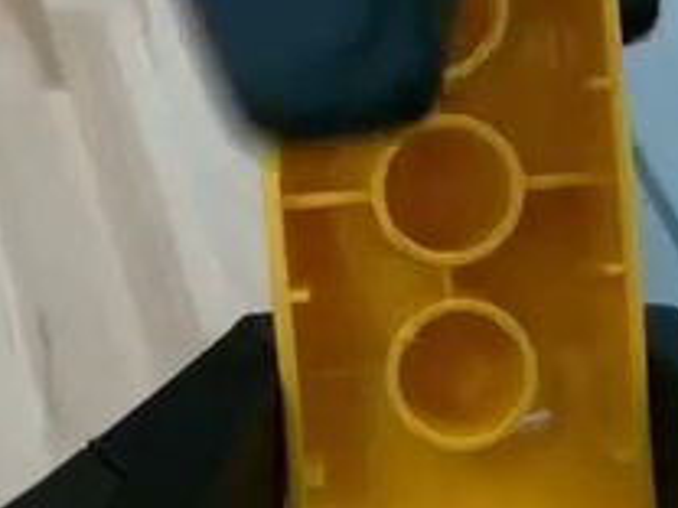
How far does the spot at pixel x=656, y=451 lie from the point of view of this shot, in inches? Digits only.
3.5
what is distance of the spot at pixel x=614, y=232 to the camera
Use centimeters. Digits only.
9.1
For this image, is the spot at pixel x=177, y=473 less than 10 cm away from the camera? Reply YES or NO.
YES
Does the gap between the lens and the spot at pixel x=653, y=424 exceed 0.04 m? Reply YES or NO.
YES
